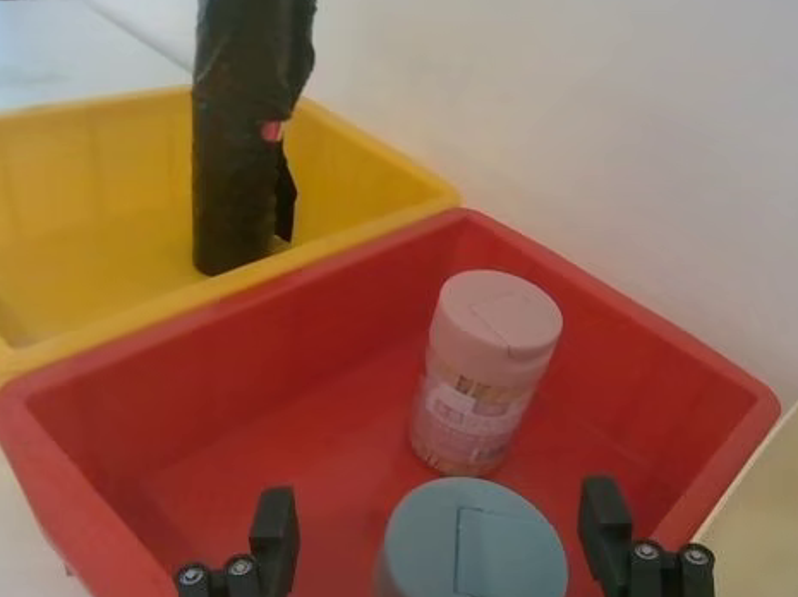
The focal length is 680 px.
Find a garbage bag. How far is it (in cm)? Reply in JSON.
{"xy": [258, 6], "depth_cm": 27.9}
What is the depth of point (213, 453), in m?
0.282
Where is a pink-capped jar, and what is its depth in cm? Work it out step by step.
Pixel: (498, 323)
Opposite edges: (427, 360), (534, 390)
Span in the image = √((534 - 427)² + (390 - 360)²) = 111 px
Physical span ≈ 4.4 cm
Distance = focal length · physical span / span in the image = 680 · 4.4 / 111 = 27.0 cm
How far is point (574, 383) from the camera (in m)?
0.330
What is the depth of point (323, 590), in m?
0.250
